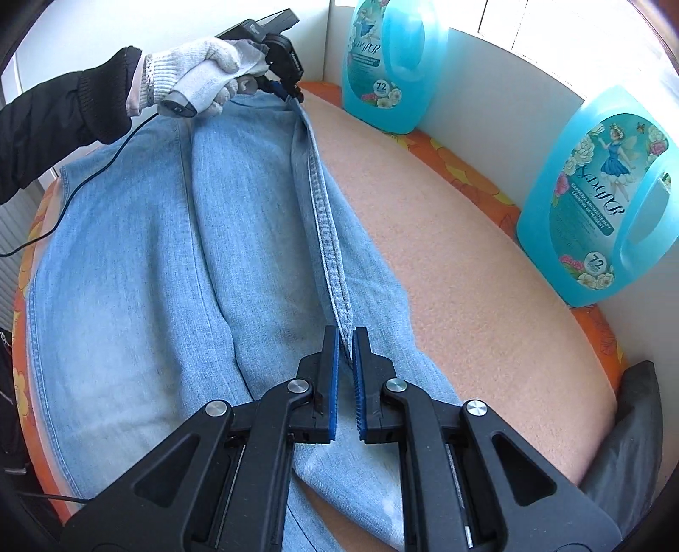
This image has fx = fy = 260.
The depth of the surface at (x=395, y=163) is 28.7 cm.
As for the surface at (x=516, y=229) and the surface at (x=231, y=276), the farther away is the surface at (x=516, y=229).
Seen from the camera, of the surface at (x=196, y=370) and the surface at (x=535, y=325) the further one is the surface at (x=535, y=325).
